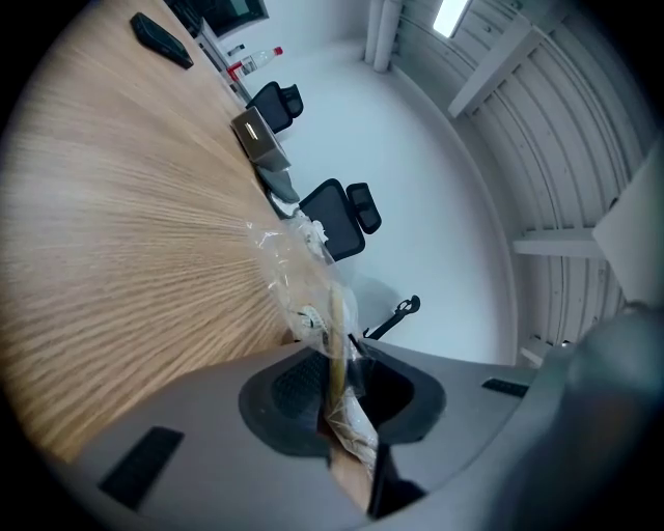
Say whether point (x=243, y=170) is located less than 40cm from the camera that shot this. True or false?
True
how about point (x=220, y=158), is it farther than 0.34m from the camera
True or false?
False
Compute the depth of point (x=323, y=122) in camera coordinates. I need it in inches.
54.1
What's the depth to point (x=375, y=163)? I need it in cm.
139.6
